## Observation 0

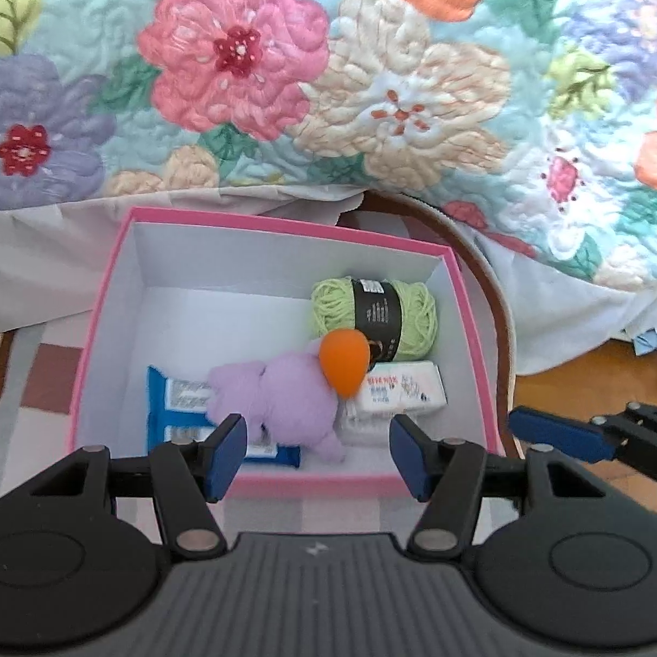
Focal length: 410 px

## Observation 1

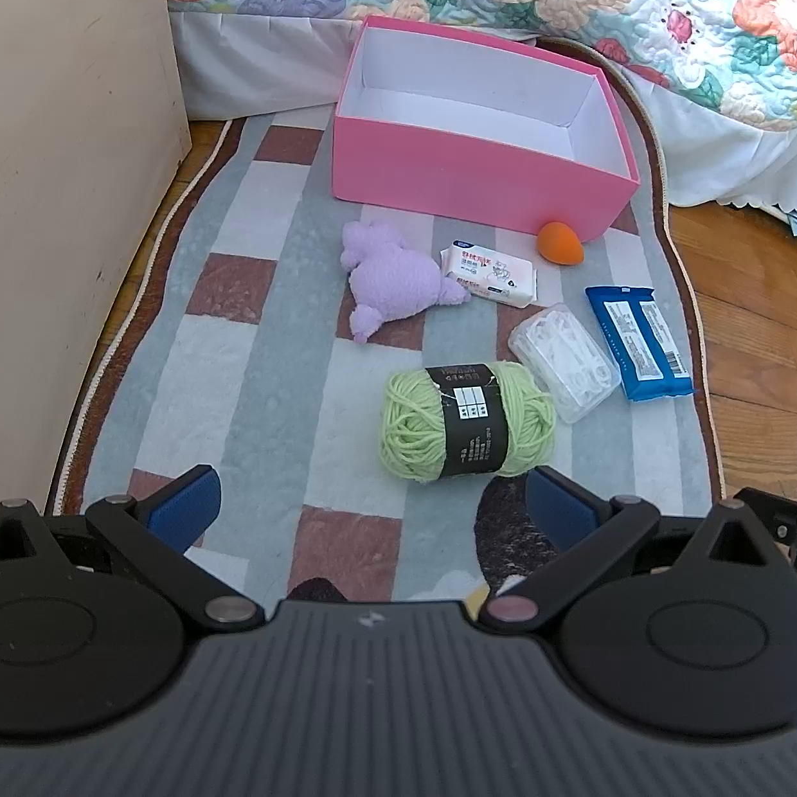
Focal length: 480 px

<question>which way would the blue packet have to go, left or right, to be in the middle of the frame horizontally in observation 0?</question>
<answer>Right</answer>
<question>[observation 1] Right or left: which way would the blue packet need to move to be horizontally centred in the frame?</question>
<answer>Left</answer>
